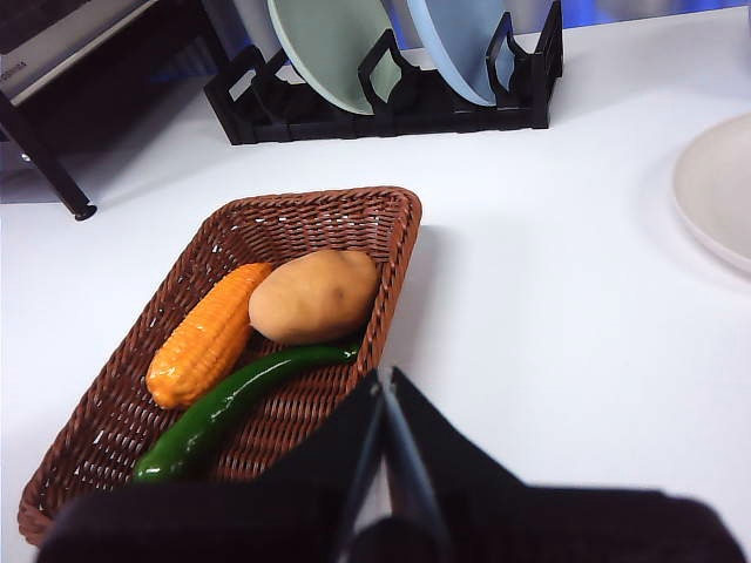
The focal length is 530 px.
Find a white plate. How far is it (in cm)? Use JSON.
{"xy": [712, 170], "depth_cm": 41.8}
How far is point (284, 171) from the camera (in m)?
0.618
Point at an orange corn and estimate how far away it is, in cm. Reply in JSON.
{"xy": [204, 346], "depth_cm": 36.1}
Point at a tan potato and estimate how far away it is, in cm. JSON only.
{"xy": [317, 298], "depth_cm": 34.5}
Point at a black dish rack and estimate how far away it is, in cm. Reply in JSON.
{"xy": [277, 110], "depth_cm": 67.1}
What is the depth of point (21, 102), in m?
0.581
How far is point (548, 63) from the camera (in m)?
0.538
